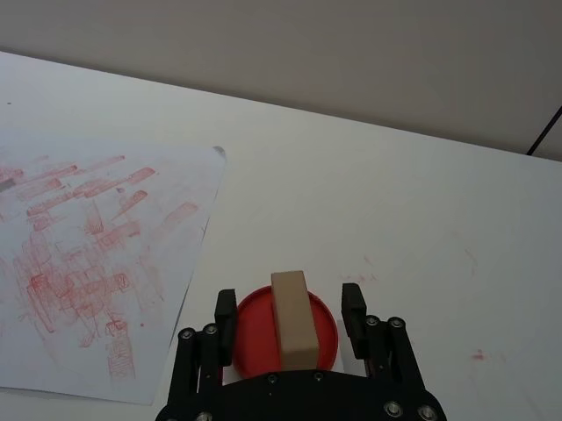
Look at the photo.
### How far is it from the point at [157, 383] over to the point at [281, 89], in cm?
29.7 cm

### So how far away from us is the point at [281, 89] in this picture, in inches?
14.5 in

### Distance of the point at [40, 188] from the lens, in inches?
10.8 in

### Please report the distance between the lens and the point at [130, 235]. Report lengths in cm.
24.9 cm

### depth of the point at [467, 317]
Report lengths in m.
0.220 m

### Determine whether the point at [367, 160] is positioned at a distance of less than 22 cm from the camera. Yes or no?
no

